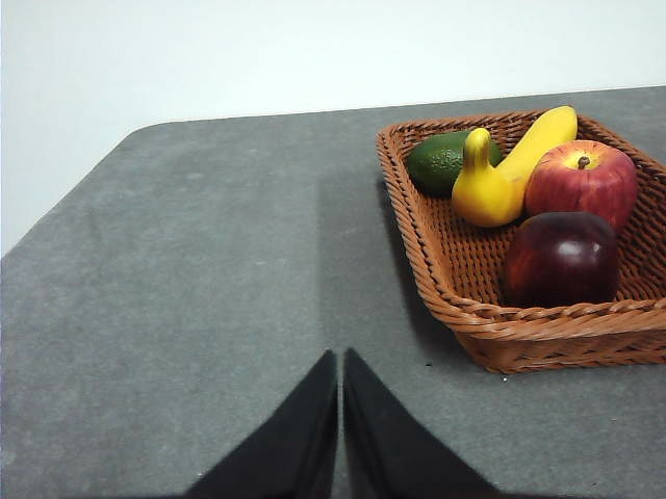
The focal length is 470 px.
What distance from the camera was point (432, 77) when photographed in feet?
2.267

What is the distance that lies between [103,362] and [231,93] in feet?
1.611

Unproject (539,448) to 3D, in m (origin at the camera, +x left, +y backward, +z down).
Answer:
(-0.095, -0.227, 0.095)

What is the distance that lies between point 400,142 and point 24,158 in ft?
1.953

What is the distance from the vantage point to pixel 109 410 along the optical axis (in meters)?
0.263

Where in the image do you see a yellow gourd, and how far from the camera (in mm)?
(484, 185), 319 mm

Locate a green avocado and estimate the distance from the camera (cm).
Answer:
(446, 161), 40.1 cm

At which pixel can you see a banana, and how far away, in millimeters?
(539, 140), 385 millimeters

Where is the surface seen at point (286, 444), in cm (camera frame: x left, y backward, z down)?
(0.9, -7.9, 3.2)

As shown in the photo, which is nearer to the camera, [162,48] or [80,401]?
[80,401]

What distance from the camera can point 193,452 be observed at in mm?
237

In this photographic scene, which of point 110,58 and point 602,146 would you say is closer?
point 602,146

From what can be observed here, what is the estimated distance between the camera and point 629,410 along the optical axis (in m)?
0.242

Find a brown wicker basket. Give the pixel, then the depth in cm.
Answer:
[489,322], 21.5 cm

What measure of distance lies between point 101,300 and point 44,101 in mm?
478

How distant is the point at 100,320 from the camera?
327 mm

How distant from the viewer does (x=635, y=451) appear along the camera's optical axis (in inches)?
8.76

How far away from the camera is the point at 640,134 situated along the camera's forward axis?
0.555m

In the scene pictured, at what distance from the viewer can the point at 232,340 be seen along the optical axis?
30.3 centimetres

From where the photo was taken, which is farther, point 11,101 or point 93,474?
point 11,101

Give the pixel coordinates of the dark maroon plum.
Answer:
[560,258]

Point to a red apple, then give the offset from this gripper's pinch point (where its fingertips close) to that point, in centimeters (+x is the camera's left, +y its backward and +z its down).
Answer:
[581,182], offset (-15.4, -18.3, -7.3)

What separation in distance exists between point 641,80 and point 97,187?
0.768 meters
